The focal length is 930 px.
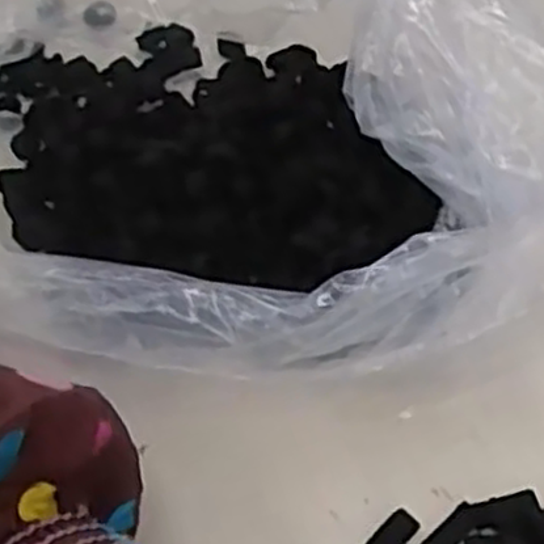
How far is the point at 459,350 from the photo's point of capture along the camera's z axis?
1.097 feet

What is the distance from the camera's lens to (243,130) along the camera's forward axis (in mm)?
438

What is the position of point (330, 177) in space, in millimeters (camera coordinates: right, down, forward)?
(26, -42, 411)

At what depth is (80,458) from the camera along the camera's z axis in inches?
10.64

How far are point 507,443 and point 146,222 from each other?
178mm

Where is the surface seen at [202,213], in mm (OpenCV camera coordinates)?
(-29, -25, 398)

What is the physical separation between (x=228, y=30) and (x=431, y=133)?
192mm

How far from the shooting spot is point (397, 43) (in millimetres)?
359

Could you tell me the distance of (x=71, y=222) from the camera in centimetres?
41.2

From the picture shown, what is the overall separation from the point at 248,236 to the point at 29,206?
10.1 cm

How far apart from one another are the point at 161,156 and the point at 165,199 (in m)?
0.02

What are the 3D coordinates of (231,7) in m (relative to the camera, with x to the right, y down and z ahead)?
(-0.021, -0.138, 0.491)

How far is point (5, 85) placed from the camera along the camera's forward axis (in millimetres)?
493

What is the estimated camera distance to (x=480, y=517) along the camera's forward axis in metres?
0.34

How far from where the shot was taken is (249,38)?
0.50 meters

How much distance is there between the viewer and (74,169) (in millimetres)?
412
